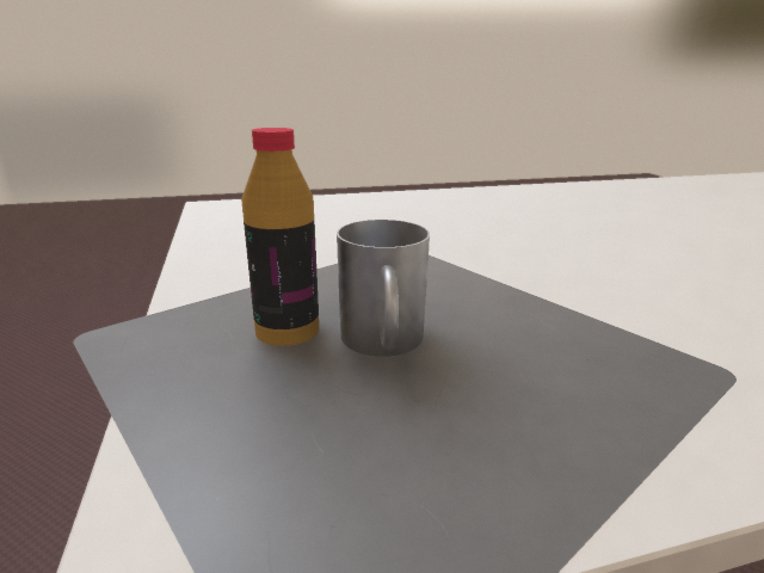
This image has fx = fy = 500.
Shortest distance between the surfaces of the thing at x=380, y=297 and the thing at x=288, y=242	1.8 cm
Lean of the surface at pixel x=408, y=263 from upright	1°
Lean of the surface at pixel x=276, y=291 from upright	0°
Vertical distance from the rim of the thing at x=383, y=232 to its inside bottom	8.8 cm
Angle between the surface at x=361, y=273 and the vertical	1°
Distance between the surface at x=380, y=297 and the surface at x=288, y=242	8.0 cm
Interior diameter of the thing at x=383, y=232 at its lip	6.9 cm
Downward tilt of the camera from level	24°
